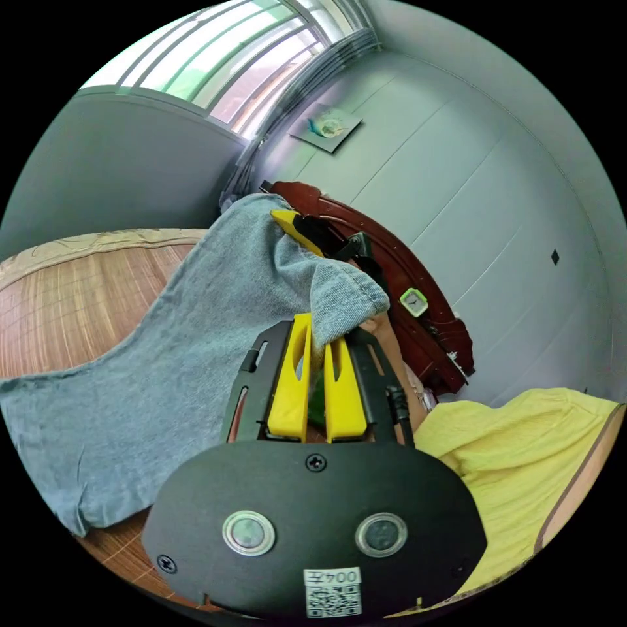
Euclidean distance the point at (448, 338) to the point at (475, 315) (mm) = 314
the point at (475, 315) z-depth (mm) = 1042
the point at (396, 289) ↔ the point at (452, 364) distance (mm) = 638
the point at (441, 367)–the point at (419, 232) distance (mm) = 942
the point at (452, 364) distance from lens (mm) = 990
